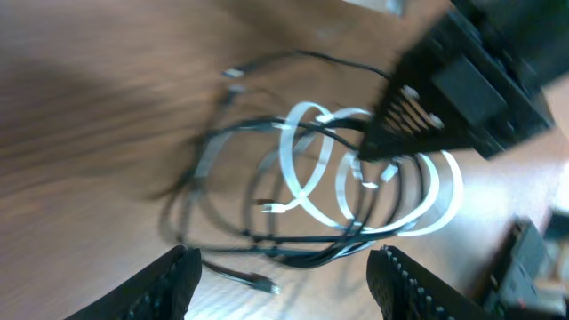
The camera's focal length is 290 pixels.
Input: Please tell me the depth of the surface at (485, 135) as seen from the camera.
a) 18.3 in
b) 34.6 in
c) 5.1 in
d) 9.7 in
Output: c) 5.1 in
Input: Could you figure out which of the surface at (276, 49) and the surface at (226, 297) is farther away?
a) the surface at (276, 49)
b) the surface at (226, 297)
Output: a) the surface at (276, 49)
Input: How far back from the lens is the surface at (374, 245)?
a) 7.7 in
b) 13.8 in
Output: b) 13.8 in
Input: The surface at (320, 31) and the surface at (254, 120): which is further from the camera?
a) the surface at (320, 31)
b) the surface at (254, 120)
Output: a) the surface at (320, 31)
Input: Could you tell me how far apart the surface at (276, 49) and the surface at (254, 120) really are?
a) 8.3 in
b) 4.1 in
Output: b) 4.1 in
Input: Tell me the distance from the viewpoint to the surface at (326, 293).
a) 12.1 in
b) 1.9 in
c) 6.5 in
d) 3.5 in
Output: a) 12.1 in
